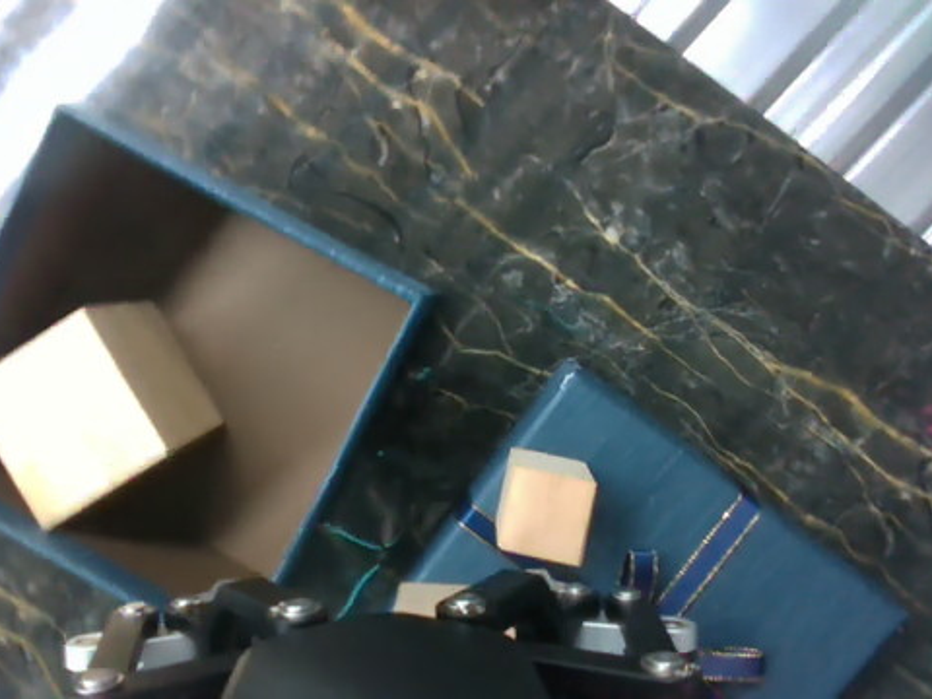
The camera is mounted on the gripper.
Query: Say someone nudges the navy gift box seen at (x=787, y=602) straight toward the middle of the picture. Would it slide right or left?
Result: left
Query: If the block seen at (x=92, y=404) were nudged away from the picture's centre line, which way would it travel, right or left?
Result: left
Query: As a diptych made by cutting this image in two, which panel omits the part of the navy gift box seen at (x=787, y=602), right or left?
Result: left
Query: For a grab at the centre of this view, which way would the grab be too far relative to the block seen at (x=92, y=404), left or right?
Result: right
